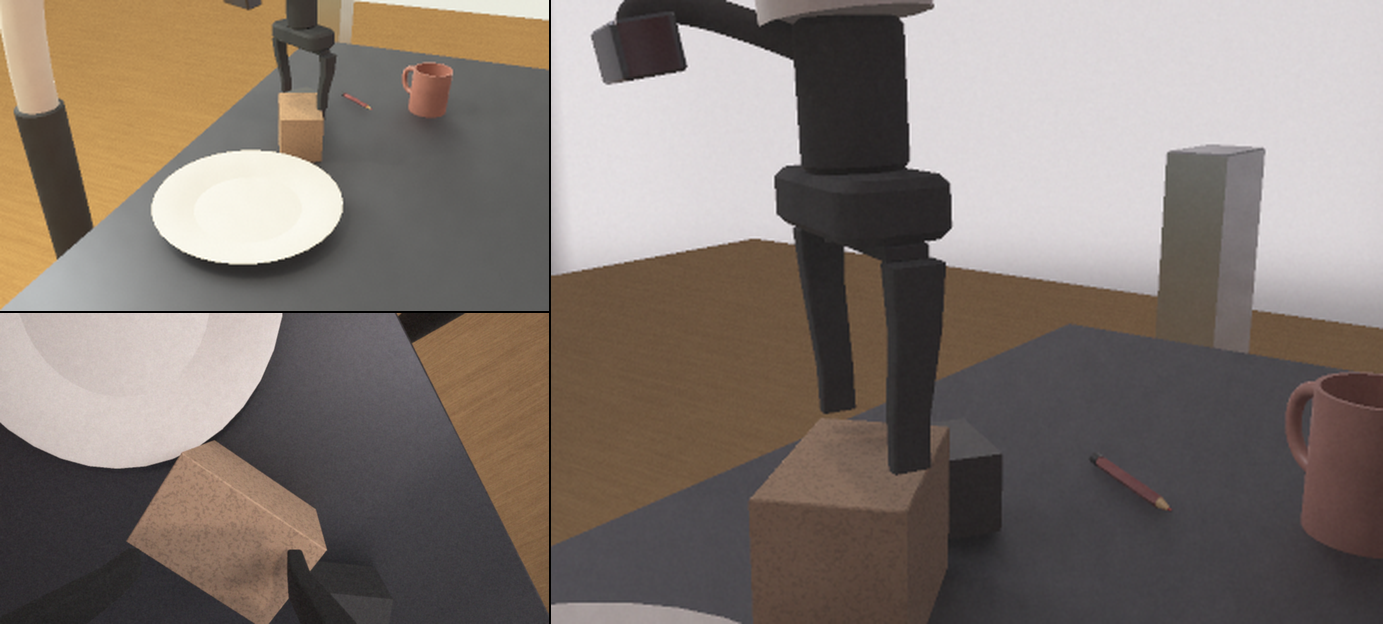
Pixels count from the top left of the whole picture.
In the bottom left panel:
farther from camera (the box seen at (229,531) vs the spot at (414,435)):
spot at (414,435)
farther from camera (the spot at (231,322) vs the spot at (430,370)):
spot at (430,370)
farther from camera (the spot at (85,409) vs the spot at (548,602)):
spot at (548,602)
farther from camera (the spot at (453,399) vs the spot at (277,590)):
spot at (453,399)
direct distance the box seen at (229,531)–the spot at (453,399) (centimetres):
117
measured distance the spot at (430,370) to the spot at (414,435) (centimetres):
100
